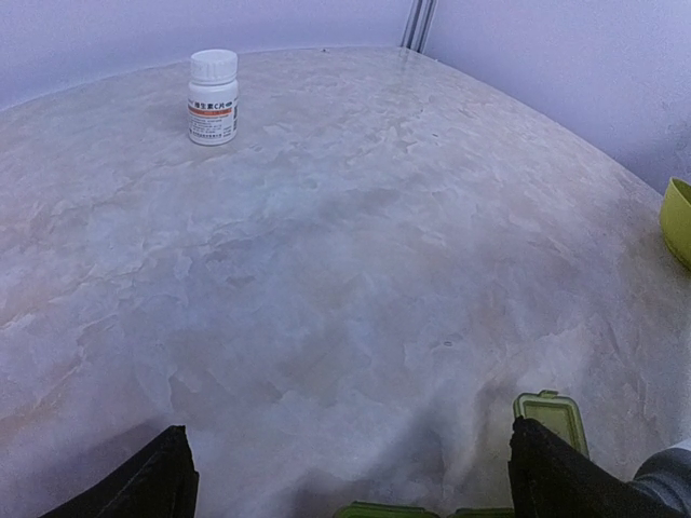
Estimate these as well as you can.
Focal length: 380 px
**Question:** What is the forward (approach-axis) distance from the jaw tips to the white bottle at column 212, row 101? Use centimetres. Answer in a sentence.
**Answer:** Only counting the approach direction, the white bottle at column 212, row 101 is forward of the fingertip plane by 17.0 cm.

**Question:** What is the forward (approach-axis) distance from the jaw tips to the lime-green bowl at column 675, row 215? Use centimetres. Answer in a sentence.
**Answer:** Only counting the approach direction, the lime-green bowl at column 675, row 215 is forward of the fingertip plane by 17.3 cm.

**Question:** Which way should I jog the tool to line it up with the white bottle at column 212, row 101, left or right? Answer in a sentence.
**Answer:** Compared with the jaws, the white bottle at column 212, row 101 is off to the left.

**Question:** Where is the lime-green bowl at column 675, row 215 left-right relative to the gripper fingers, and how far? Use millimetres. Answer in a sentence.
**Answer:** For the fingers to line up with the lime-green bowl at column 675, row 215, the hand should shift 287 mm right.

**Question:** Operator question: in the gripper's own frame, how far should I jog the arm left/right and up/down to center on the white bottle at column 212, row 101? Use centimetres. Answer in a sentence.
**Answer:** In the gripper frame, pointing the fingers straight at the white bottle at column 212, row 101 calls for a shift of 8.3 cm left and 8.1 cm up.

